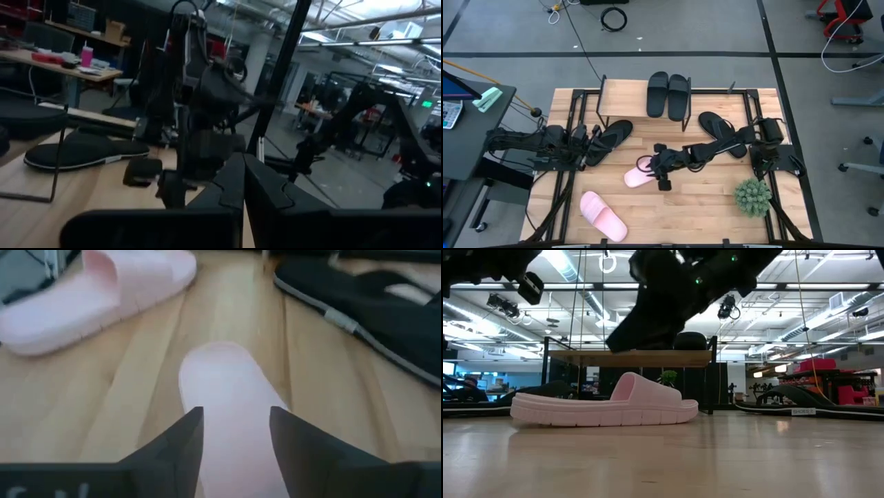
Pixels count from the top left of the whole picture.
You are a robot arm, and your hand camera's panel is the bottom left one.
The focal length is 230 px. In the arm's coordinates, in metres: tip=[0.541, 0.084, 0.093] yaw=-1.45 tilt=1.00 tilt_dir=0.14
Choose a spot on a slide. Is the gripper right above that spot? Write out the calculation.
Slide: at (227, 401)
Where the gripper would land: (235, 465)
Error right in the picture: about -0.005 m
Error up in the picture: about 0.059 m
Picture right, in the arm's axes = (cos(yaw), sin(yaw)) = (cos(-1.45), sin(-1.45)) = (0.121, -0.993)
Picture up, in the arm's axes = (-sin(yaw), cos(yaw)) = (0.993, 0.121)
Move = error right * picture right + error up * picture up = -0.005 * (0.121, -0.993) + 0.059 * (0.993, 0.121) = (0.058, 0.012) m
Goal = tip + move = (0.541, 0.084) + (0.058, 0.012) = (0.599, 0.096) m
Distance to move = sqrt(0.058^2 + 0.012^2) = 0.059 m
Lined up (within 0.02 m)? 0.059 >= 0.02, so no
